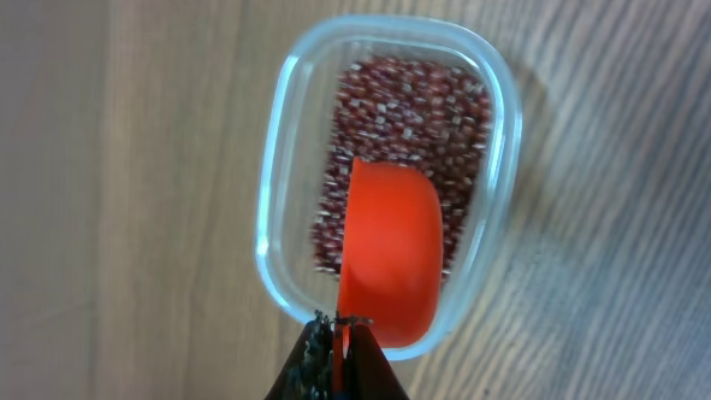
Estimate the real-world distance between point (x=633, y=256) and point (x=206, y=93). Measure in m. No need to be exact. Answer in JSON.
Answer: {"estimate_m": 0.32}
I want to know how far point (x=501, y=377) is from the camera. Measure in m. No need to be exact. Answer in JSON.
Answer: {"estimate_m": 0.24}
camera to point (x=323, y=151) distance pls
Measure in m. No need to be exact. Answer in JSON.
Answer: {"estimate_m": 0.23}
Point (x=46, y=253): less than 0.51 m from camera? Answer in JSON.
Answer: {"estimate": true}
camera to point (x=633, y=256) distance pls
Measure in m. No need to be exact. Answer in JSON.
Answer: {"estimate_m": 0.20}
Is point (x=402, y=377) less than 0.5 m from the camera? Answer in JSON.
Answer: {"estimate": true}
